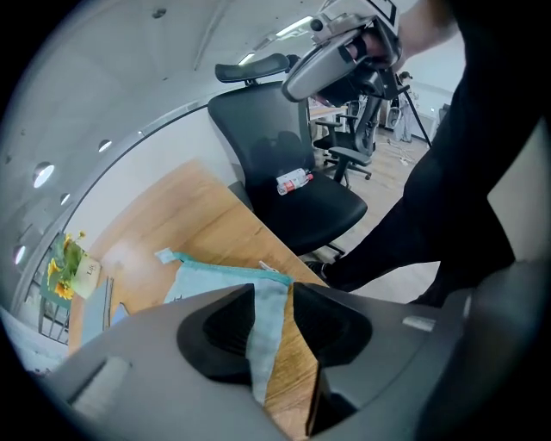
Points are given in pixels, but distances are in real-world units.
- Distance (the point at (x=328, y=156), the point at (x=250, y=170)): 59 in
- camera range to the point at (x=314, y=198): 25 in
- the point at (x=314, y=198) ↔ the point at (x=179, y=245) distance: 24 in
- estimated depth of the point at (x=328, y=156): 67 in
